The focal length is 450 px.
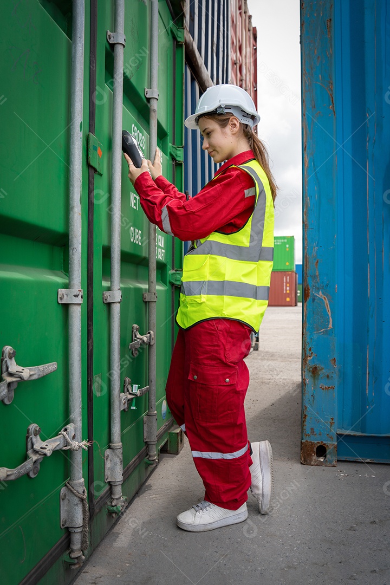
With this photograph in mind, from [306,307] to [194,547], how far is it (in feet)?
5.04

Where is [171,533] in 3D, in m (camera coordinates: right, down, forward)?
(-0.10, 1.05, 1.94)

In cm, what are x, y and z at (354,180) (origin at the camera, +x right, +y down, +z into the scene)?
(100, -70, 281)

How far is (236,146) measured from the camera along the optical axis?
2.16 metres

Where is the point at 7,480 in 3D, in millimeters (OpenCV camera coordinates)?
(-499, 501, 1193)

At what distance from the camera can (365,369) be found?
2.80 m

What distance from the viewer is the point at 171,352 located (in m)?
3.06

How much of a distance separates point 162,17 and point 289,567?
9.78 feet

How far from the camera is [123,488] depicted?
211 cm

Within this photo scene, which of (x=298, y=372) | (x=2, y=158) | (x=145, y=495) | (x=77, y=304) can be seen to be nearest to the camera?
(x=2, y=158)

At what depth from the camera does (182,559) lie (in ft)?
5.73

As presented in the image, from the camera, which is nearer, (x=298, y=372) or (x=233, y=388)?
(x=233, y=388)

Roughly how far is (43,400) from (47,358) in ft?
0.43

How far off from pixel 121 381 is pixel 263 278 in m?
0.82

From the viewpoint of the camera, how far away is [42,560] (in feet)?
4.53

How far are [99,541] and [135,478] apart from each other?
0.47 m

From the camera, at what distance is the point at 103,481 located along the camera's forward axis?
6.09 ft

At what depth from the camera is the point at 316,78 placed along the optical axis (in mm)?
2789

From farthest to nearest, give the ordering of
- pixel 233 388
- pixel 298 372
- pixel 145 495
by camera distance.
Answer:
pixel 298 372 > pixel 145 495 > pixel 233 388

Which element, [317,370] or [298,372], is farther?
[298,372]

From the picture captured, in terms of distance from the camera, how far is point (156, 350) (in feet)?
8.84

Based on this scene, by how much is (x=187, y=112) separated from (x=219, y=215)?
1775 millimetres

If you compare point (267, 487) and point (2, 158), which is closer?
point (2, 158)
